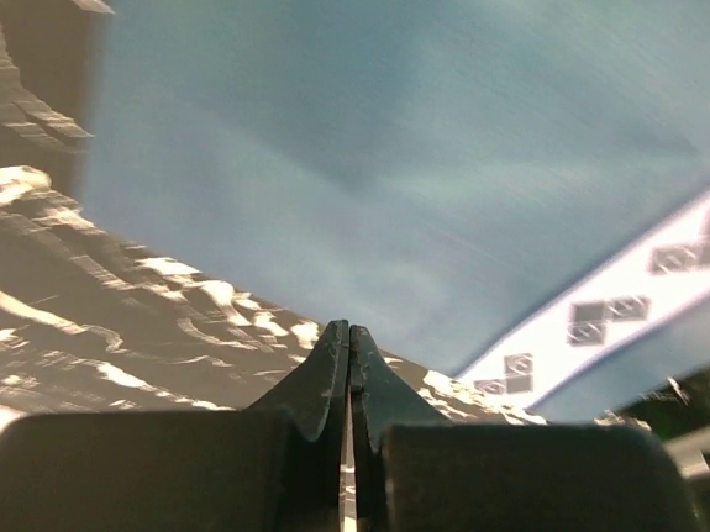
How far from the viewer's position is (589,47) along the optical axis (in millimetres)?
134

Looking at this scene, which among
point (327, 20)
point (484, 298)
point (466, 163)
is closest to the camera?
point (327, 20)

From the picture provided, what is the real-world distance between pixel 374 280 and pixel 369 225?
32mm

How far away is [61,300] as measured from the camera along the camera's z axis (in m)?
0.251

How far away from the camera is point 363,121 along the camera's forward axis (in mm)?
158

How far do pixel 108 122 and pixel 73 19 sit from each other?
0.113 feet

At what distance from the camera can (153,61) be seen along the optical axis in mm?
152

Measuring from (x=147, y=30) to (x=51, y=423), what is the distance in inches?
5.72

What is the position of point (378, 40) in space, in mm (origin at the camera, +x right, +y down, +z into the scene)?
(7, -65, 139)

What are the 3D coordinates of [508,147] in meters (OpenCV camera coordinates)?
(0.051, -0.039, 0.159)

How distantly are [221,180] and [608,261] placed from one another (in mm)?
154

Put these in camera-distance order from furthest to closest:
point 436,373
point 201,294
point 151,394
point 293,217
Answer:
point 151,394 > point 436,373 > point 201,294 > point 293,217

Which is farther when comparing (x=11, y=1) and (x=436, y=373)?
(x=436, y=373)

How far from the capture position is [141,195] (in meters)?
0.192

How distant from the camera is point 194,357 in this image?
0.275 meters

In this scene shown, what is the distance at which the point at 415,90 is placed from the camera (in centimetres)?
14.9

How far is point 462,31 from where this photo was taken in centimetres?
13.5

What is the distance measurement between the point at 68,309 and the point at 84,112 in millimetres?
128

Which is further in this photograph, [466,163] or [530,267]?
[530,267]

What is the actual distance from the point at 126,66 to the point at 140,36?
1.2 cm

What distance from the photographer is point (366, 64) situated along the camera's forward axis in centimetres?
14.5

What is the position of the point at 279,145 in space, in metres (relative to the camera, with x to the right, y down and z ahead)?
(-0.026, -0.042, 0.168)

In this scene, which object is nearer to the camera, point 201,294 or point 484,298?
point 484,298
